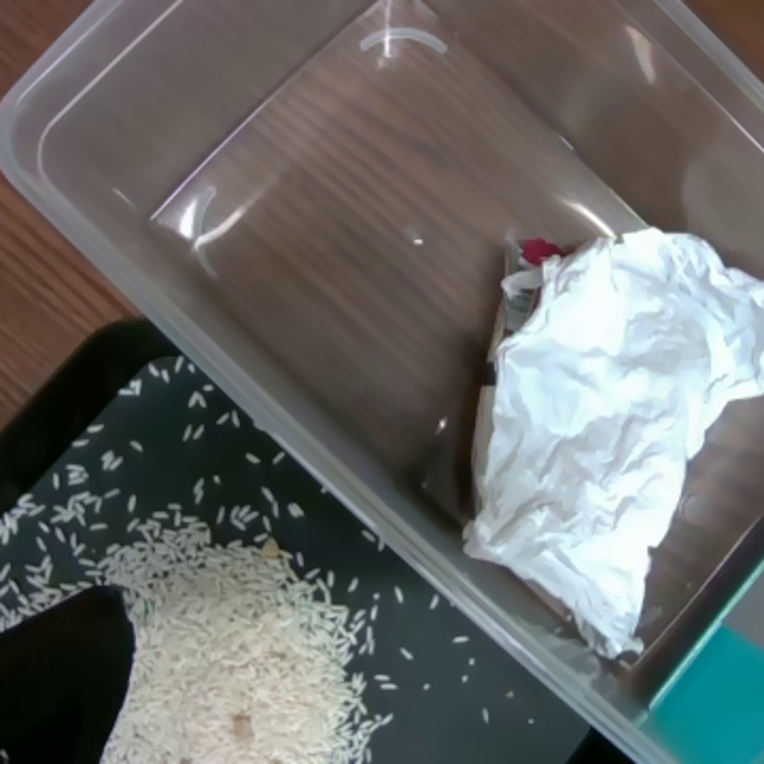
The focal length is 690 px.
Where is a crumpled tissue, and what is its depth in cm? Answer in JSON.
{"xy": [618, 414], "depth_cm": 25.9}
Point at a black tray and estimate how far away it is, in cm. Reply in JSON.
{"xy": [45, 489], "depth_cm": 27.6}
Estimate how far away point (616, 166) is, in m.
0.310
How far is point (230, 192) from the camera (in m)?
0.294
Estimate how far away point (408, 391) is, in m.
0.302
